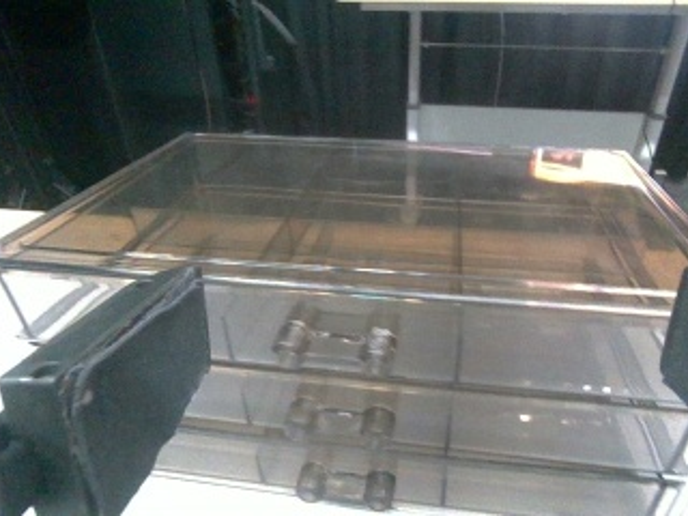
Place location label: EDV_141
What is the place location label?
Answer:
The place location label is EDV_141.
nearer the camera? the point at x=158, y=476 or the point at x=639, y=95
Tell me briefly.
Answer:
The point at x=158, y=476, by the look of it.
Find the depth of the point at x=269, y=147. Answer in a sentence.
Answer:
That's 24.7 centimetres.
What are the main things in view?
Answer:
A clear drawer unit, dark gripper fingers, a small orange item, dark curtains and a metal-legged table.
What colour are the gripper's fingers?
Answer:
The gripper's fingers are black or very dark green.
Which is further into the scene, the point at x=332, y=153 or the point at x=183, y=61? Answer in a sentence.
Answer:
The point at x=183, y=61 is the more distant one.
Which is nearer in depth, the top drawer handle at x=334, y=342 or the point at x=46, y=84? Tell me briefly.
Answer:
Looks like the top drawer handle at x=334, y=342.
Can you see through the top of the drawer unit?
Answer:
Yes, the top of the drawer unit is see-through.
